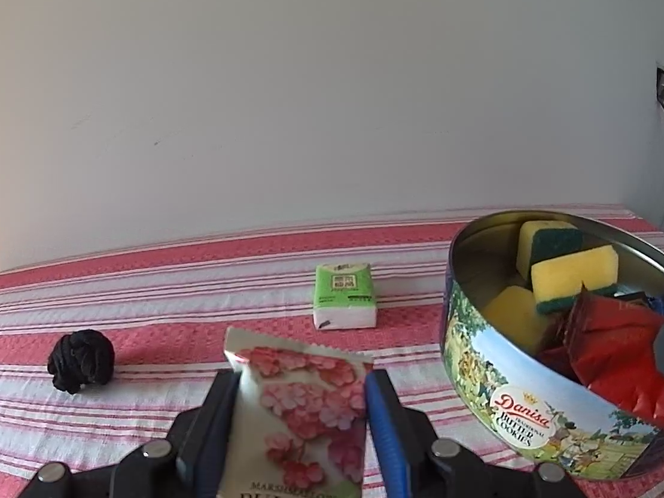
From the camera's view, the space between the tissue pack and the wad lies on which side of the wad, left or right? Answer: right
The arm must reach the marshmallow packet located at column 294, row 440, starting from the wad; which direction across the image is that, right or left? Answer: right
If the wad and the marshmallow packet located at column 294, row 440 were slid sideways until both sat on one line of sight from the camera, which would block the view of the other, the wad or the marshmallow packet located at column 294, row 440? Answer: the marshmallow packet
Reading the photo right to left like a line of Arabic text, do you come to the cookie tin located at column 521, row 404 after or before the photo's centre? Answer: before
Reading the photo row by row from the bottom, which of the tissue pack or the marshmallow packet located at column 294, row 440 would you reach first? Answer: the marshmallow packet
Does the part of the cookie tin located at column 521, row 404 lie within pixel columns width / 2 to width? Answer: yes
